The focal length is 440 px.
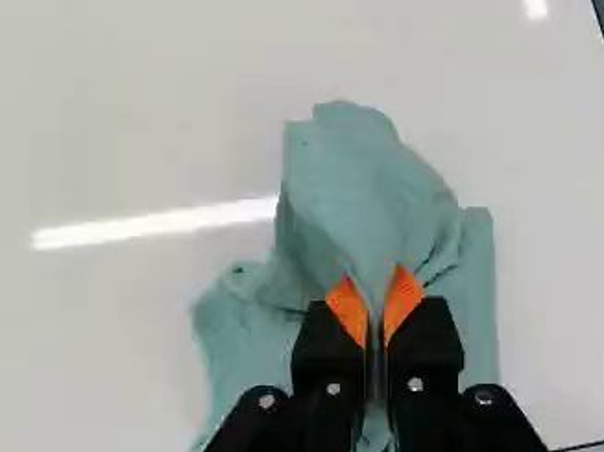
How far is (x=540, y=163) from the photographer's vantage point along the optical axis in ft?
0.871

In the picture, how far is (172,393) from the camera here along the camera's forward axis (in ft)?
0.898

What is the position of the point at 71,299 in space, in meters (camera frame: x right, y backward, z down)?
(-0.139, -0.296, 0.045)

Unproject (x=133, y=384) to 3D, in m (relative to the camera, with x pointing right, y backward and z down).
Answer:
(-0.096, -0.279, 0.092)

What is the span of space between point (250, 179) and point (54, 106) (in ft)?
0.482

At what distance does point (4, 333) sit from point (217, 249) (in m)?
0.137

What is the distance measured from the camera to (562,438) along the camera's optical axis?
0.235 meters

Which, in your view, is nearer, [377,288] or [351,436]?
[351,436]

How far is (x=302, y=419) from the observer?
0.410 feet

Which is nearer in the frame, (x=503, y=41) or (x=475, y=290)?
(x=475, y=290)

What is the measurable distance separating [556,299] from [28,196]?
1.121 feet

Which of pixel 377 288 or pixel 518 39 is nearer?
pixel 377 288

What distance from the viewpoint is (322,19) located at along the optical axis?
305 mm

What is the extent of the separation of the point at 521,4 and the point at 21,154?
35.7 centimetres

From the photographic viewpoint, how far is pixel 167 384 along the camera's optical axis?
0.903 ft

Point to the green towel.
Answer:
[359, 178]

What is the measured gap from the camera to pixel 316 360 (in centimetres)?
13.4

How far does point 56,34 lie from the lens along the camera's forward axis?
0.335m
